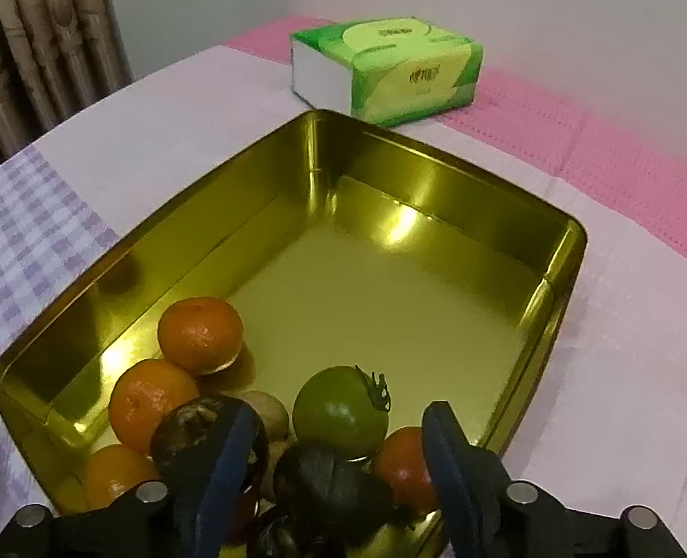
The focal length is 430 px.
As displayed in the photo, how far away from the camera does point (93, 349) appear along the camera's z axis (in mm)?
184

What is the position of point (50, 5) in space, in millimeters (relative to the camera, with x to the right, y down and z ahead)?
(-687, -666, 680)

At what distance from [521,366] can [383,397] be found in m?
0.080

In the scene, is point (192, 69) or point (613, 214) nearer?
point (613, 214)

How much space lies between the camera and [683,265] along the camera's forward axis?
0.789 ft

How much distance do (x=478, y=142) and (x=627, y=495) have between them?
10.58 inches

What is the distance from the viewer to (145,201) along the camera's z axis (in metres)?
0.264

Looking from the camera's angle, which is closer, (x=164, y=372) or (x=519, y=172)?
(x=164, y=372)

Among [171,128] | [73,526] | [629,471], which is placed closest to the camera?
[73,526]

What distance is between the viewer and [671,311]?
0.706 ft

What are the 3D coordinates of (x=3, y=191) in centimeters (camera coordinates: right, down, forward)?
(-30.3, -8.3, 28.8)

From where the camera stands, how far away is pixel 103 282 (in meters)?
0.174

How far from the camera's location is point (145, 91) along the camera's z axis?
1.252 ft

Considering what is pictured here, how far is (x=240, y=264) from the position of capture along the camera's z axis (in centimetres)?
22.8

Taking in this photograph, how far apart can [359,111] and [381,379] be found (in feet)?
0.687

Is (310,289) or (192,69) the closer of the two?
(310,289)

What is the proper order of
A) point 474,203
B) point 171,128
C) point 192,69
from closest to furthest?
point 474,203 < point 171,128 < point 192,69

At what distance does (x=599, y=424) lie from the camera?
173 millimetres

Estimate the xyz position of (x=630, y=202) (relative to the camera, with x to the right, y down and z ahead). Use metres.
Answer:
(0.227, -0.063, 0.280)

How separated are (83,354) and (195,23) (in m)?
0.744

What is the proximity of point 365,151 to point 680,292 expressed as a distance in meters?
0.234

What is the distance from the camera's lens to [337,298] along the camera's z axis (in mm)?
216

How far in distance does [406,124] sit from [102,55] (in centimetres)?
97.5
